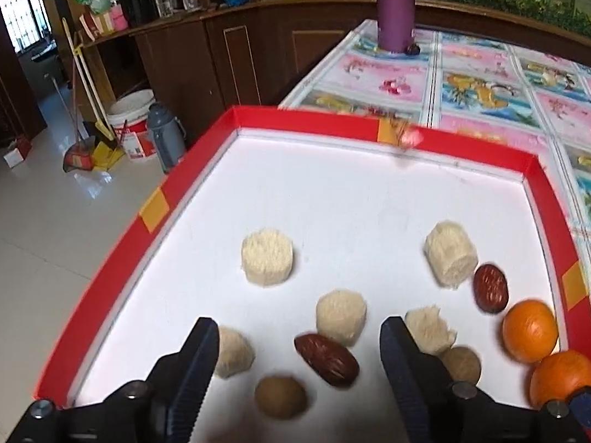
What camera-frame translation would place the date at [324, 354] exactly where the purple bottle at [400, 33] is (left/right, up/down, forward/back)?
15 cm right / 38 cm up / 30 cm forward

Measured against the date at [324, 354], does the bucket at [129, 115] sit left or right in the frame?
left

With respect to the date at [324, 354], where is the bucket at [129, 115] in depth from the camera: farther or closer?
farther

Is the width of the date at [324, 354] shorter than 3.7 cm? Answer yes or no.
yes

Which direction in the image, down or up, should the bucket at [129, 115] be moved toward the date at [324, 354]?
down

